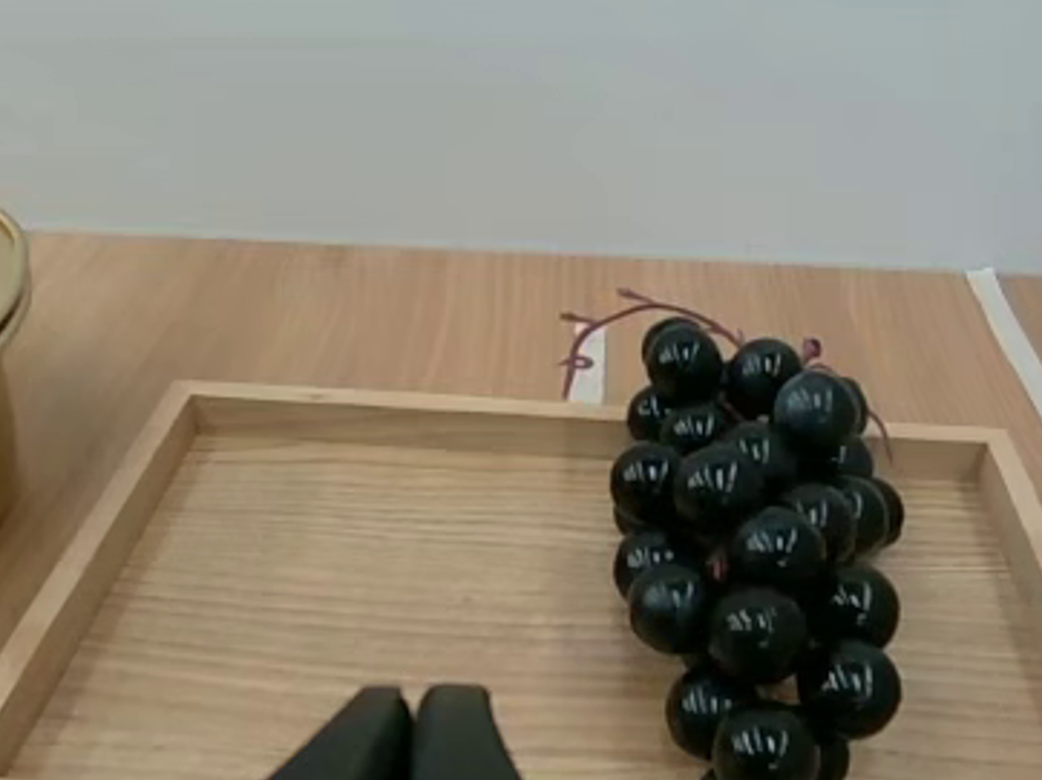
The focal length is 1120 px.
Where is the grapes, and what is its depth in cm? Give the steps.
Position in the image: (752, 562)
Edge pixels: (726, 548), (824, 548)
Span in the image = 824 - 726 = 98 px
Physical span: about 2.1 cm
Distance = focal length * physical span / span in the image = 1120 * 2.1 / 98 = 24.0 cm
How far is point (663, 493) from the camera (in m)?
0.268
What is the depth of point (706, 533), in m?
0.256
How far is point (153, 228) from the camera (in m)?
0.490
